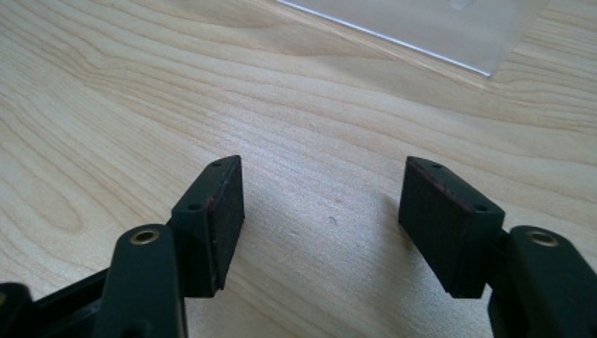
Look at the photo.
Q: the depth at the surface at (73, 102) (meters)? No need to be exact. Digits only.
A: 0.15
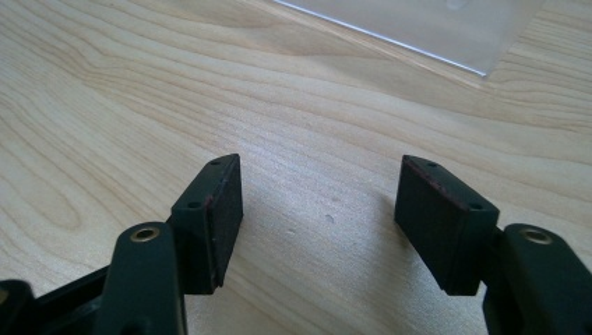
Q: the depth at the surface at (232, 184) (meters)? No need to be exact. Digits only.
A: 0.09
